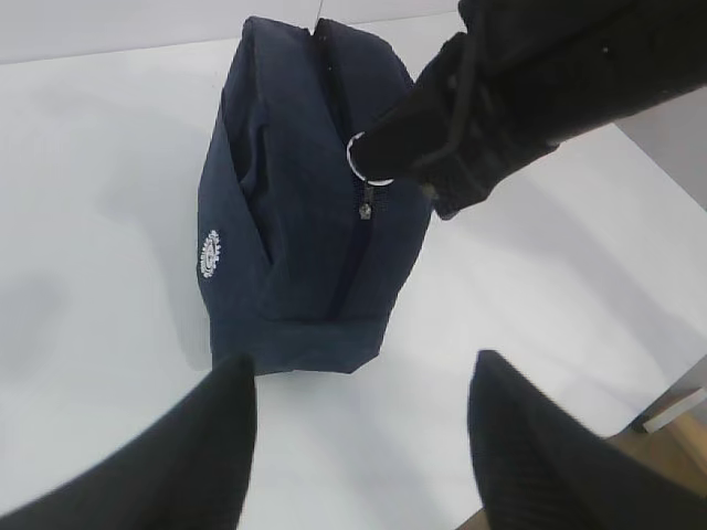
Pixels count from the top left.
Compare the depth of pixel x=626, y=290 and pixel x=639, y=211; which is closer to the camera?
pixel x=626, y=290
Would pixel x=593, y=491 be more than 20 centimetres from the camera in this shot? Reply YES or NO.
NO
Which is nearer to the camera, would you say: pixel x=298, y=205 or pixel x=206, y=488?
pixel x=206, y=488
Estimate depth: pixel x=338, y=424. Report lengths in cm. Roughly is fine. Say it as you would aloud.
forty centimetres
